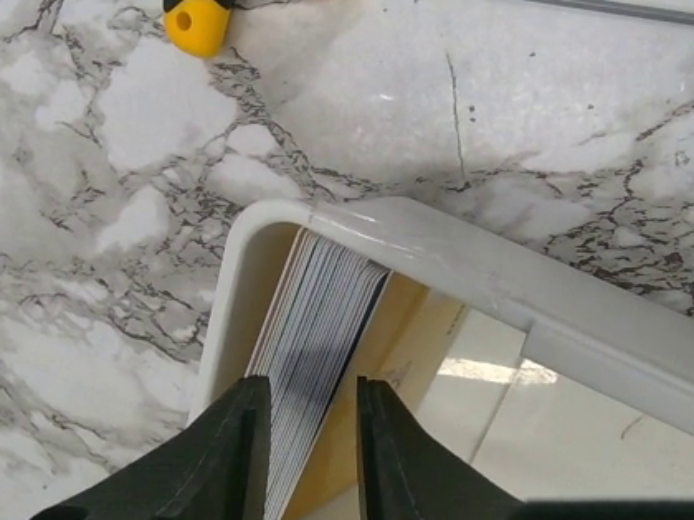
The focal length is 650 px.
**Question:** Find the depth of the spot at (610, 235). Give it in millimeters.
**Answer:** 171

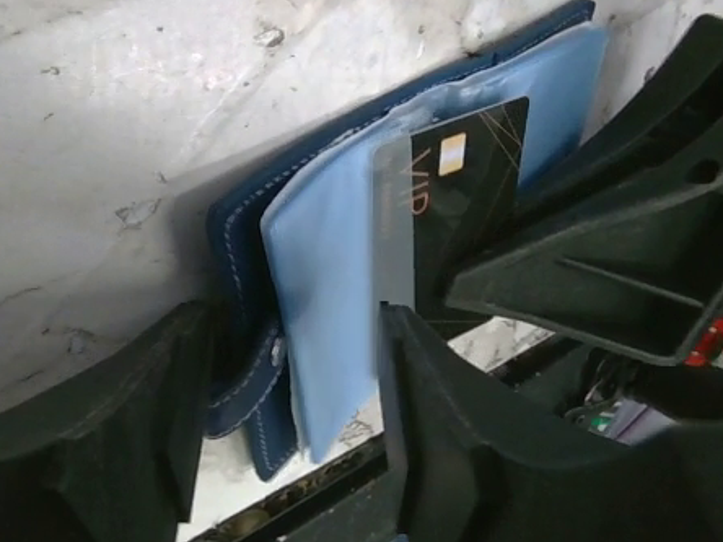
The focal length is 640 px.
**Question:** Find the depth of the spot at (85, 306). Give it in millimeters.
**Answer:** 127

